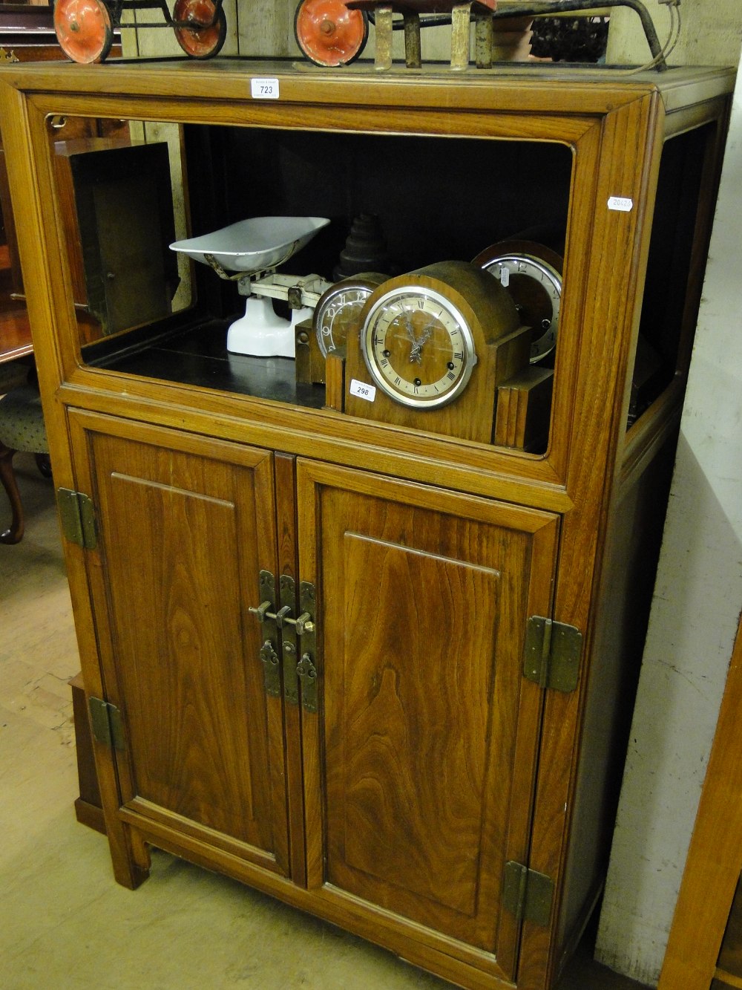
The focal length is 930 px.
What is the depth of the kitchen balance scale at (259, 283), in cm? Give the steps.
Endpoints: (170, 245), (307, 245)
Actual size ≈ 25.0 cm
Size in the image = 307 - 170 = 137 px
Depth = focal length * actual size / size in the image = 930 * 25.0 / 137 = 169.7 cm
